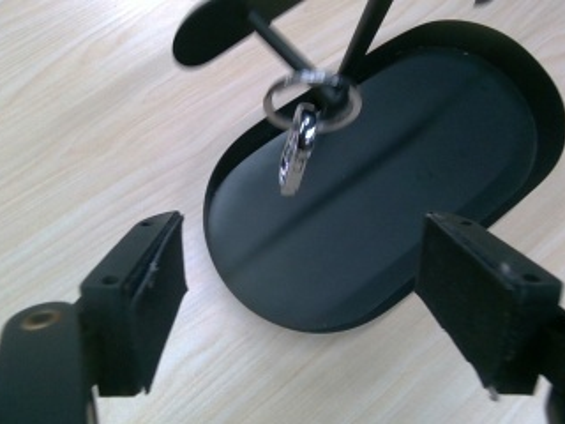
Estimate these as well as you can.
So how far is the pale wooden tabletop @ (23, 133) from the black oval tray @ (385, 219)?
28.5 centimetres
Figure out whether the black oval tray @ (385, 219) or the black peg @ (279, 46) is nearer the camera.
the black peg
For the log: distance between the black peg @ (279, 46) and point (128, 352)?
9.0 centimetres
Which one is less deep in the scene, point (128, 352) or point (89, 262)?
point (128, 352)
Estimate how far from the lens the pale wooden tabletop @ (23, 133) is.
28.5 centimetres
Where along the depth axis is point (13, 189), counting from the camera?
27.3 centimetres
